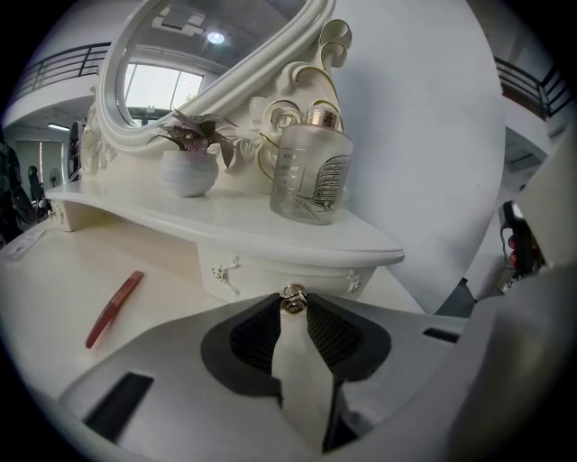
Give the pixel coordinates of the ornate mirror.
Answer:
(195,68)

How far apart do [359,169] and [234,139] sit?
0.390 meters

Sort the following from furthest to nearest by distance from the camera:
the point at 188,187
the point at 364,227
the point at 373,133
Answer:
the point at 373,133 > the point at 364,227 > the point at 188,187

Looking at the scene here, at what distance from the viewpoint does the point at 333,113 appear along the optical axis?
0.091m

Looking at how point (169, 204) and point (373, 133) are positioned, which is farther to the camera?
point (373, 133)

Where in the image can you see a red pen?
(114, 309)

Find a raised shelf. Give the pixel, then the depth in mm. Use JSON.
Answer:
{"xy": [225, 229], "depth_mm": 78}

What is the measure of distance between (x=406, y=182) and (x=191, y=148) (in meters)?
0.468

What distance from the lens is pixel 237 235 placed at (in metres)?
0.076

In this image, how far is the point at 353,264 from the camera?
0.082 meters

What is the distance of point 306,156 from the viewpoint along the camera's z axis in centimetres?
9.0

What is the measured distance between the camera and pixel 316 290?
0.107 meters

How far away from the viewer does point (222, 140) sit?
0.362ft

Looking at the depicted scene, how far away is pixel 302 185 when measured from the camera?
3.88 inches

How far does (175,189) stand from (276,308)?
14.0cm

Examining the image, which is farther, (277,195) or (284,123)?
(284,123)

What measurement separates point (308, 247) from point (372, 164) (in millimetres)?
431

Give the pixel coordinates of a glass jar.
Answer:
(310, 171)

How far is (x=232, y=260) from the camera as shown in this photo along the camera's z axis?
9.3 centimetres

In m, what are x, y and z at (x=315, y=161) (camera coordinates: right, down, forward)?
(0.018, -0.049, 0.091)

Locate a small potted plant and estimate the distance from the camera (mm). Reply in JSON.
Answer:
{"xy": [191, 152], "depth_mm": 92}

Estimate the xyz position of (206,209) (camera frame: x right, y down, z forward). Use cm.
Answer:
(-6.7, -1.6, 9.9)
